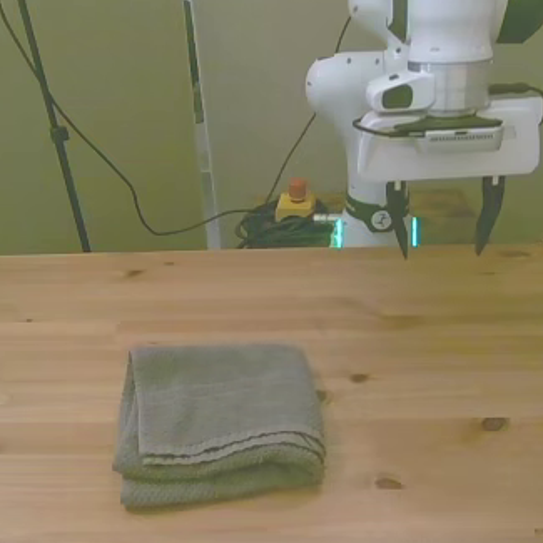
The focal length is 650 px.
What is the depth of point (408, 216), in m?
0.748
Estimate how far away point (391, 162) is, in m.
0.713
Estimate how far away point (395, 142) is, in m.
0.706
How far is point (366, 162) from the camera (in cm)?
71.2
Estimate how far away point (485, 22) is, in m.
0.633
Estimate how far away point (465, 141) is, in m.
0.703
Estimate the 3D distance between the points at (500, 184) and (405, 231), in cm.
11.5
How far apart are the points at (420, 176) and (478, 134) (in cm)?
7.4
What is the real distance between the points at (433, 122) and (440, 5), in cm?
11.4
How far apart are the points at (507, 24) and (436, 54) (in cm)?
12.4
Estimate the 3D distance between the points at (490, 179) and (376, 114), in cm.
15.3
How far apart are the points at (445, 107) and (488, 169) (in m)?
0.095
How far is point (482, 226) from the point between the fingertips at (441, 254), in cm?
5.7
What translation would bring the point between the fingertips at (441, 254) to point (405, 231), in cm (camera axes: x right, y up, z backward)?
-4.8, 2.6, 2.3
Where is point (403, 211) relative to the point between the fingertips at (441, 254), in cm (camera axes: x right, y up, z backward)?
-5.2, 4.7, 3.4
